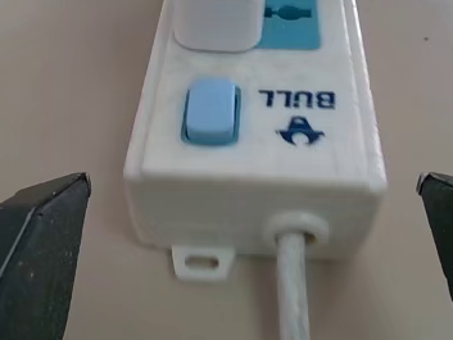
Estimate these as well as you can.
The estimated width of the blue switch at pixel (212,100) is 1.2 centimeters.
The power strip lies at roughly 11.1 centimeters from the camera.
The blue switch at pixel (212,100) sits 11.7 centimeters from the camera.
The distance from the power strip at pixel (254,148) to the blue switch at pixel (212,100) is 1.5 centimeters.
